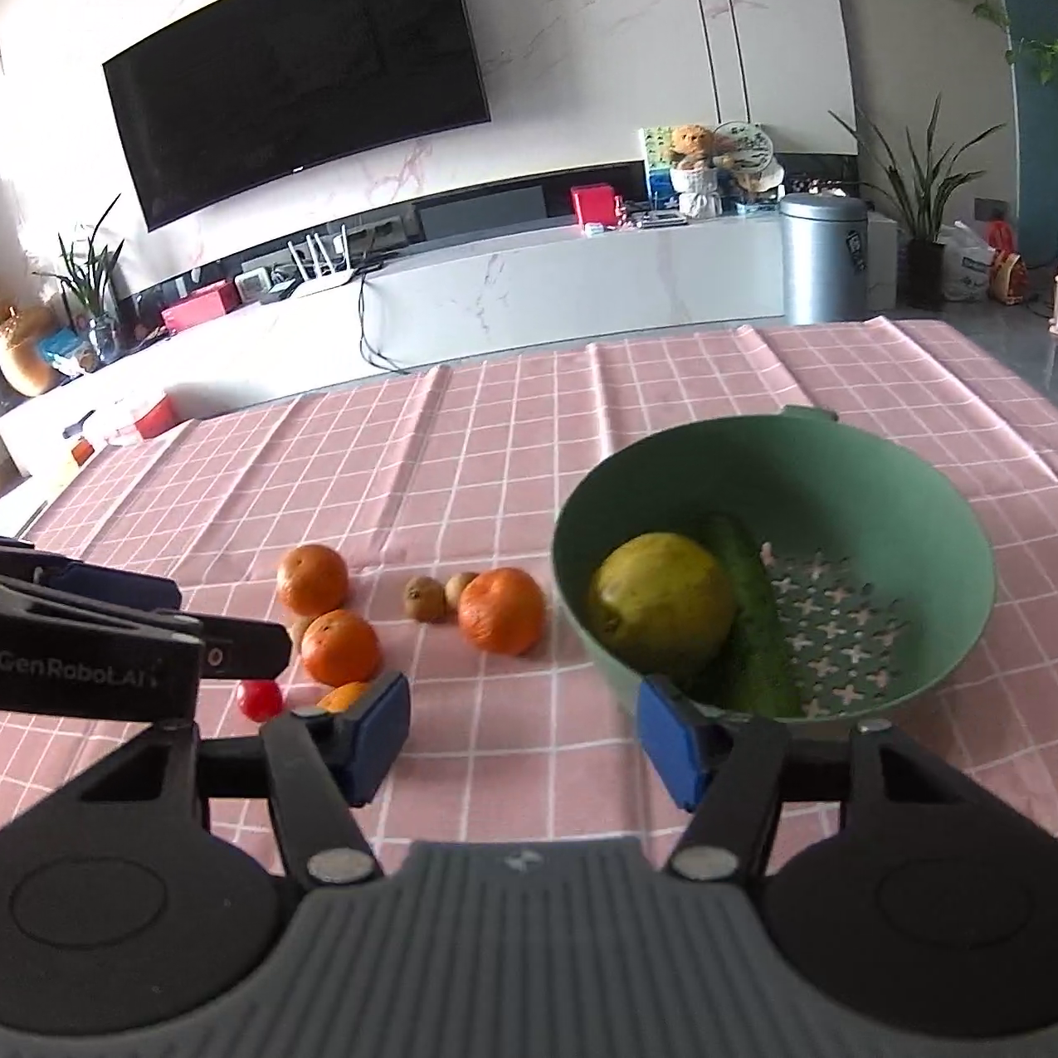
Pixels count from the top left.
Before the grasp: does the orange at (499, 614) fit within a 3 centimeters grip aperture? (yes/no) No.
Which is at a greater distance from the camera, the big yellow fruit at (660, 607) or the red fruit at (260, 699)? It's the red fruit.
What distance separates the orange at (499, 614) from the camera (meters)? 0.300 meters.
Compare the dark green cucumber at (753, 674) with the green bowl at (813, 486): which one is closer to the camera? The dark green cucumber.
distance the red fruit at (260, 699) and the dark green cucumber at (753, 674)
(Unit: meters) Around 0.245 meters, point to point.
